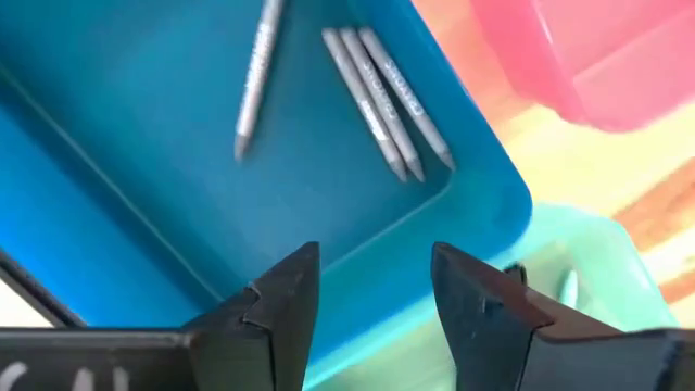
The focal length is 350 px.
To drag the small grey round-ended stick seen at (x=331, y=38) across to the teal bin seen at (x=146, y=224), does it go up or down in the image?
down

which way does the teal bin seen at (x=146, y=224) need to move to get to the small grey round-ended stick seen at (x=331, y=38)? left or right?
right

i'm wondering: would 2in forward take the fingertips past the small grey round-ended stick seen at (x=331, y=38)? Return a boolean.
false

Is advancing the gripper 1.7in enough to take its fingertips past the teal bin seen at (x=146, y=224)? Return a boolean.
false

